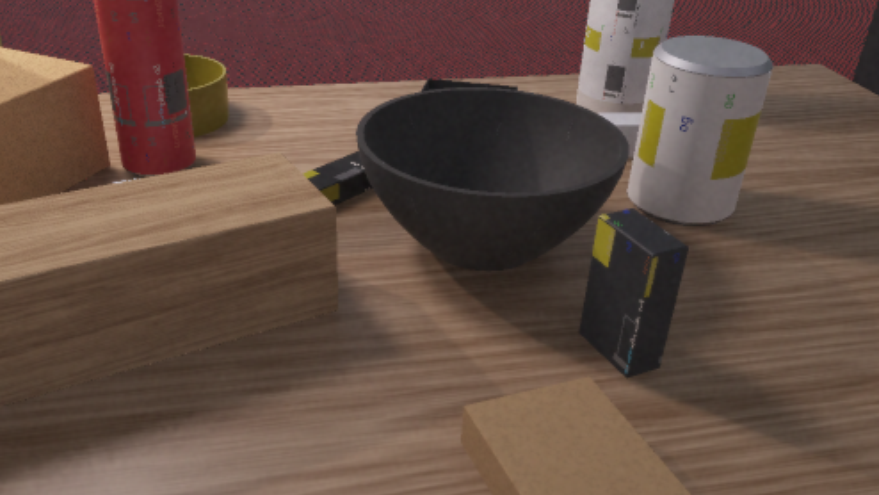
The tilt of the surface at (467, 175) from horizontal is 50°.
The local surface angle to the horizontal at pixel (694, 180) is 90°.
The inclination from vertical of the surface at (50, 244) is 90°.
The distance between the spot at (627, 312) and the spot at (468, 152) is 202 mm.
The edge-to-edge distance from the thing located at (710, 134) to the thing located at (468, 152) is 39 mm.
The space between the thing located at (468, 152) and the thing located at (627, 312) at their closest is 28 mm.
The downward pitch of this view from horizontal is 30°.
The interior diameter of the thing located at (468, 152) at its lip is 154 mm.
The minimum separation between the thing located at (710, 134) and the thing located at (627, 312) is 133 mm.
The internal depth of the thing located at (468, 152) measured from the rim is 68 mm.
